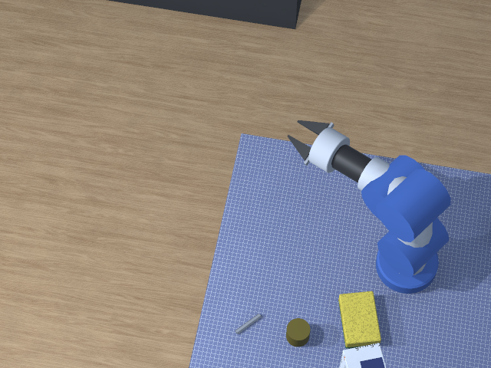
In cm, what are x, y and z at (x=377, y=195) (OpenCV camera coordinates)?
(25.9, 2.3, 232.4)

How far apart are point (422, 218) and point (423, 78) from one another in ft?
4.715

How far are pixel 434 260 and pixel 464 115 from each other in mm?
1167

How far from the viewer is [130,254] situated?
3.323 meters

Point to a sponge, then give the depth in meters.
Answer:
[359, 319], 2.400 meters

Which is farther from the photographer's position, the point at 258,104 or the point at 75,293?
the point at 258,104

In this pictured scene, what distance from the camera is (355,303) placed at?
2.416 meters

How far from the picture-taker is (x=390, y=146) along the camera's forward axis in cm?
348.4

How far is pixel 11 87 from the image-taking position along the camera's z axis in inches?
141.16

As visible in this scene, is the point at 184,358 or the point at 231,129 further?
the point at 231,129

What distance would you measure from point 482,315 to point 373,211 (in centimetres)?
31.7

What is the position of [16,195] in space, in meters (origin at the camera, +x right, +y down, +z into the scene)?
(-0.658, 0.032, 3.412)

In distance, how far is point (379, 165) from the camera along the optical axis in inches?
92.85

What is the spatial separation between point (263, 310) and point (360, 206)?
1.050ft

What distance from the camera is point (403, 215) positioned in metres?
2.210

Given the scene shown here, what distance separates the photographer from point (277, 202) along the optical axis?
255.9 centimetres

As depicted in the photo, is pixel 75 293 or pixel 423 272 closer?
pixel 423 272

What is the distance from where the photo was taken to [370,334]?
7.823ft
